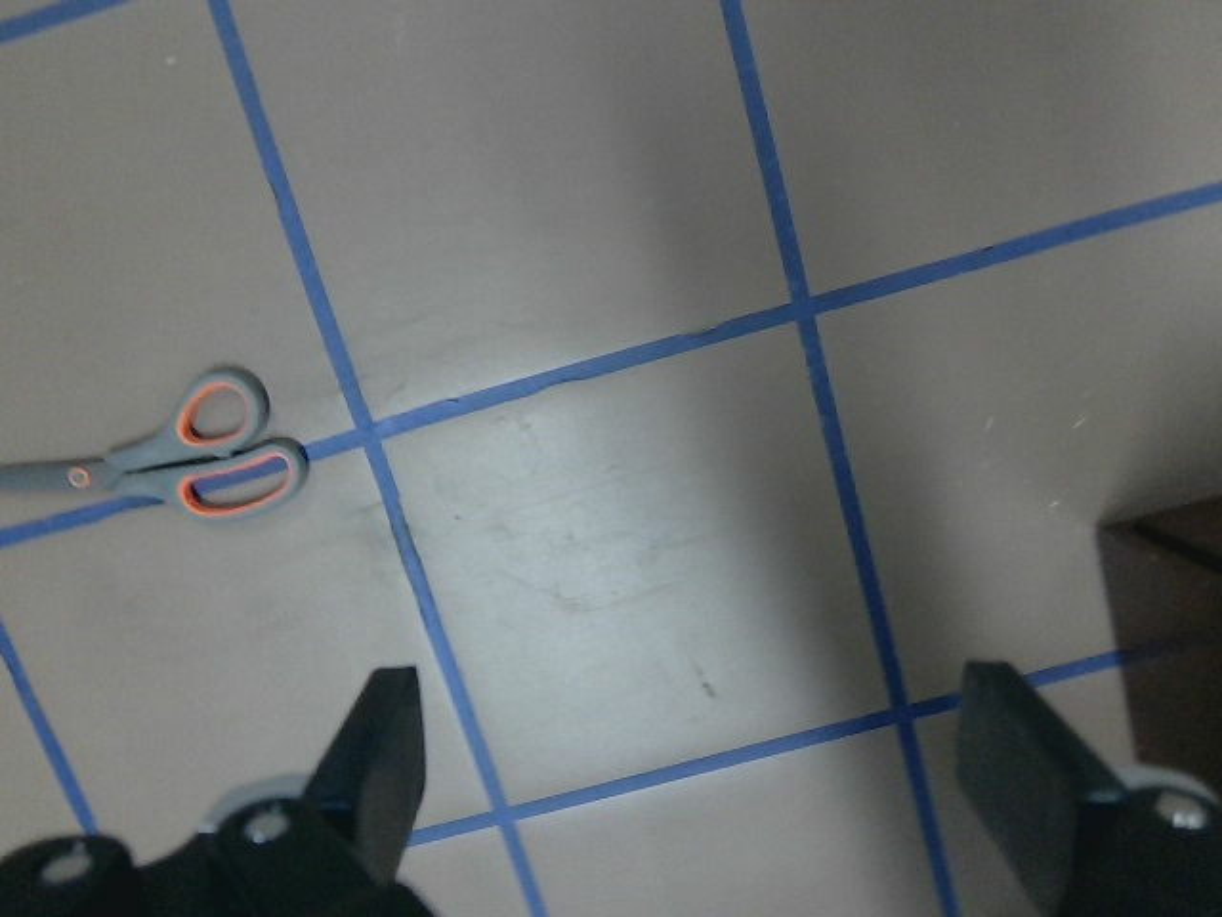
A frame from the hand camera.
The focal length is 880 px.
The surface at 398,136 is 0 cm above the table.
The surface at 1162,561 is 5 cm above the table.
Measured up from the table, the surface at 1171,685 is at 4 cm.
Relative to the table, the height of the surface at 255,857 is 38 cm.
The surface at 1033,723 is 36 cm above the table.
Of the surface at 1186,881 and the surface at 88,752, the surface at 1186,881 is higher.
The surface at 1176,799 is 38 cm above the table.
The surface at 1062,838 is 37 cm above the table.
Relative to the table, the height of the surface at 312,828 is 38 cm.
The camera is 47 cm above the table.
